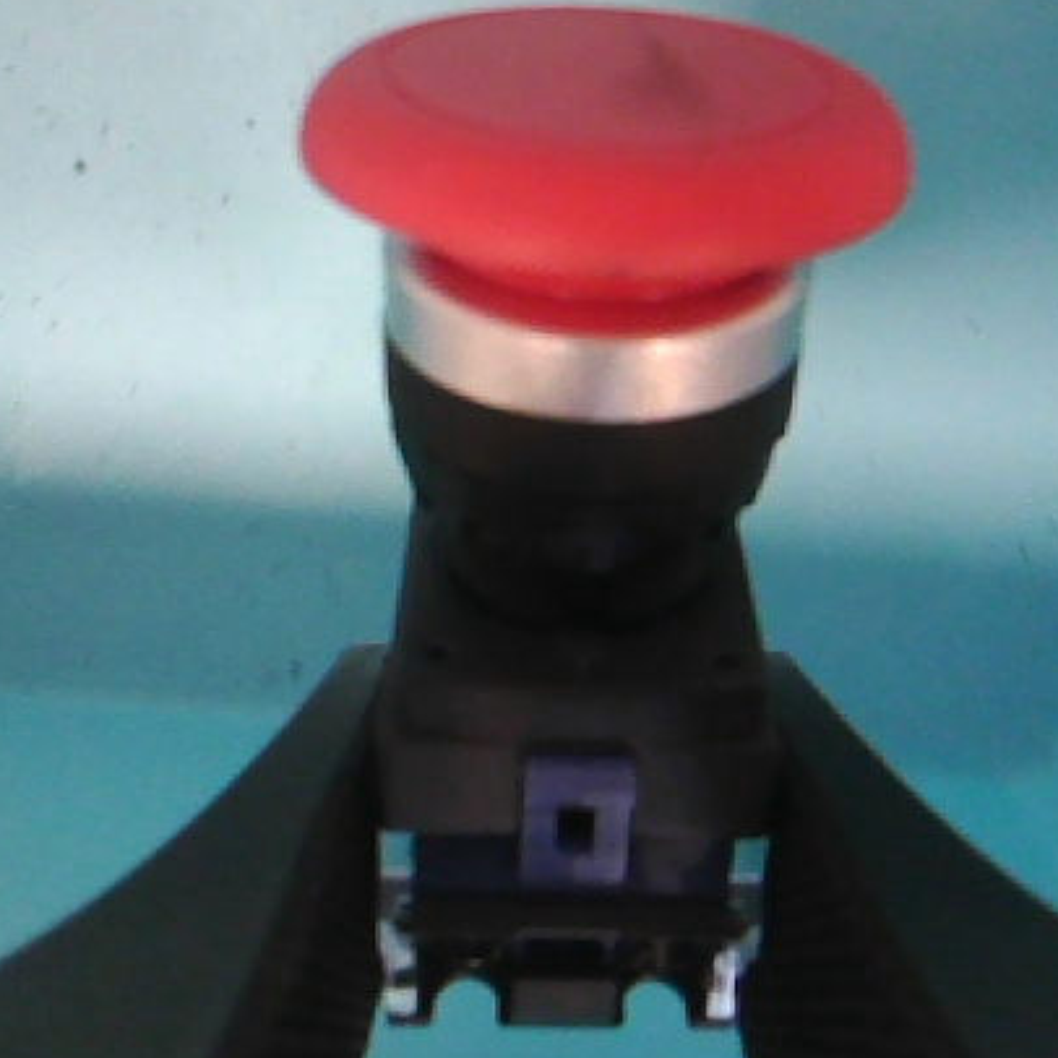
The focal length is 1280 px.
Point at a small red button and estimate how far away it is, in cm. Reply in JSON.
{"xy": [582, 152], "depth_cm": 7.7}
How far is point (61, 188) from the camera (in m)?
0.211
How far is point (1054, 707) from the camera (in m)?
0.217
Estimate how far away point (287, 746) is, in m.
0.094
